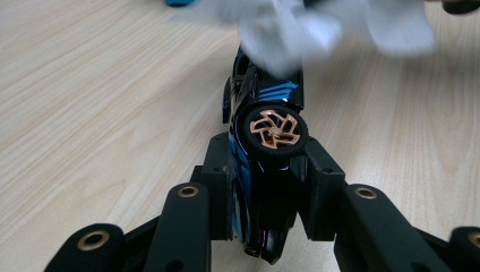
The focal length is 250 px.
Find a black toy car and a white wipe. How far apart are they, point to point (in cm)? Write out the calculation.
Black toy car: at (262, 99), depth ≈ 8.5 cm
White wipe: at (289, 33), depth ≈ 8.8 cm
Offset in the image plane ≈ 2.6 cm
Depth offset = 8.8 − 8.5 = 0.3 cm
Total distance = √(offset in the image plane² + depth offset²) = √(2.6² + 0.3²) = 2.6 cm
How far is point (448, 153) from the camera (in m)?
0.15
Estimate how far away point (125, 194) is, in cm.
13.6
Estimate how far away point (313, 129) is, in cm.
16.6
